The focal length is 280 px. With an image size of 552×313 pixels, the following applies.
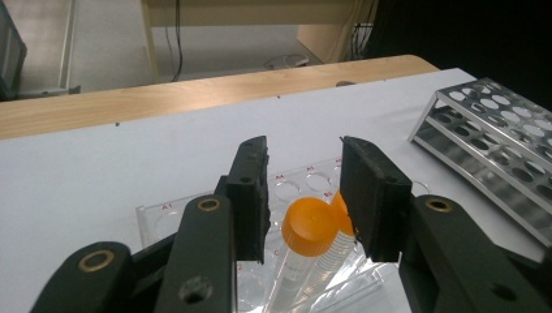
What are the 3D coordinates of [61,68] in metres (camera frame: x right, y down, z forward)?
(-1.195, -0.492, 1.564)

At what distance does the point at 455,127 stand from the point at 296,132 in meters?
0.178

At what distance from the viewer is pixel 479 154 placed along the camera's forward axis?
0.285 m

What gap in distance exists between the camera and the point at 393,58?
0.589 meters

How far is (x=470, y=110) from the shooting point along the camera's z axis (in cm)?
28.6

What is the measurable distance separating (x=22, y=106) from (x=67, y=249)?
23.4 cm

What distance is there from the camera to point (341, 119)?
0.370m

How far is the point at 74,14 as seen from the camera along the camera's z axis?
209.8cm

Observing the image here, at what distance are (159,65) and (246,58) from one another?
0.586 meters

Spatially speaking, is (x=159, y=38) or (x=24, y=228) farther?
(x=159, y=38)

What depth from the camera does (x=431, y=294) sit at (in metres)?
0.065

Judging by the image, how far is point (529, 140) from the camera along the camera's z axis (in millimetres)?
261

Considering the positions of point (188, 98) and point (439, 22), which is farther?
point (439, 22)

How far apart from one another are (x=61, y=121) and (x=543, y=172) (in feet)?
1.671

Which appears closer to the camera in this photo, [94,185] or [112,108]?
[94,185]

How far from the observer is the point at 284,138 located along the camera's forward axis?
326mm

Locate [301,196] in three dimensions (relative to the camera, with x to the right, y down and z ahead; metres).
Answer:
(0.016, 0.025, 0.180)

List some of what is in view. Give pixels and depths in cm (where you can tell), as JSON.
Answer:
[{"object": "clear plastic rack", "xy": [162, 215]}, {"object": "orange cap", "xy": [306, 227], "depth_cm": 10.5}, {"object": "metal rack", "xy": [495, 137]}]
